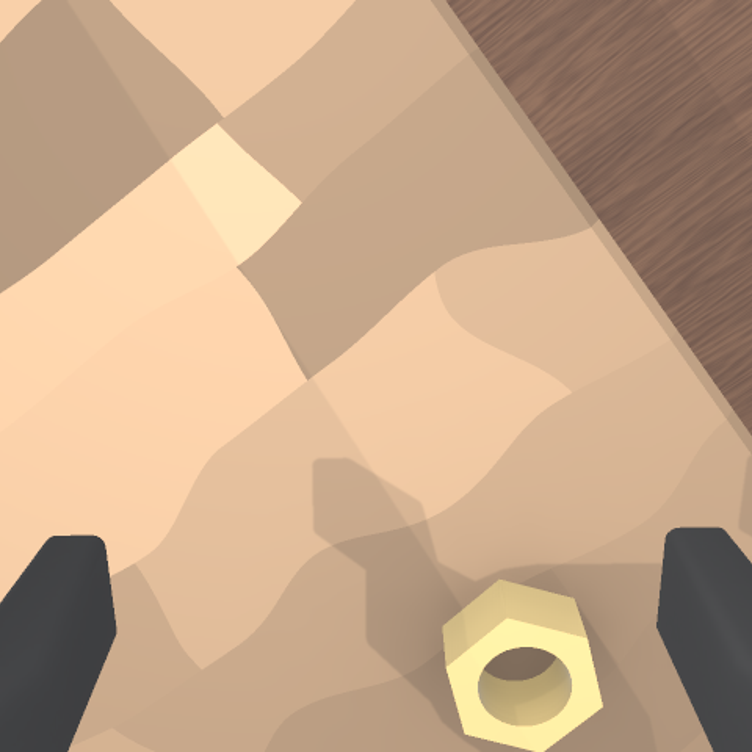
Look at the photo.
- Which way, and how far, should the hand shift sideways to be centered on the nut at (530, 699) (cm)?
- right 2.9cm
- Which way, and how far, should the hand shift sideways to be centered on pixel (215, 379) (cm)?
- left 2.9cm
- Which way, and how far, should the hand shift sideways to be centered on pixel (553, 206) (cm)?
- right 2.8cm
